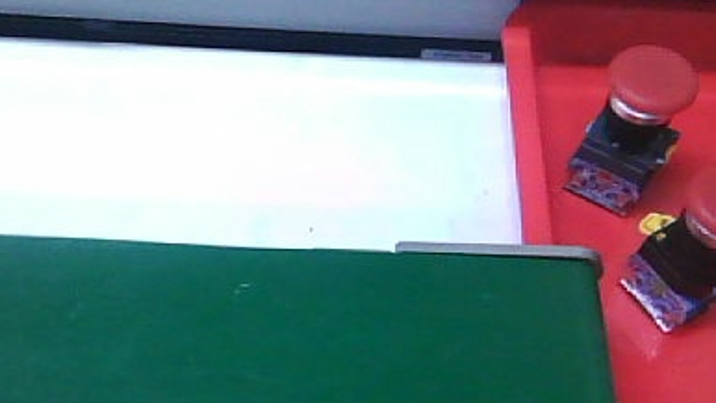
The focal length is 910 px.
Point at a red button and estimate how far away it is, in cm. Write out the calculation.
Pixel: (652, 78)
Endpoints: (608, 67), (695, 93)
Size in the image = sqrt((695 - 608)**2 + (93 - 67)**2) = 91 px
Actual size ~ 3.7 cm
Distance = focal length * actual size / size in the image = 910 * 3.7 / 91 = 37.0 cm
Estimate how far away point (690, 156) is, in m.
0.46
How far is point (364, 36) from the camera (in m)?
0.50
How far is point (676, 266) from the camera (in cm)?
38.1
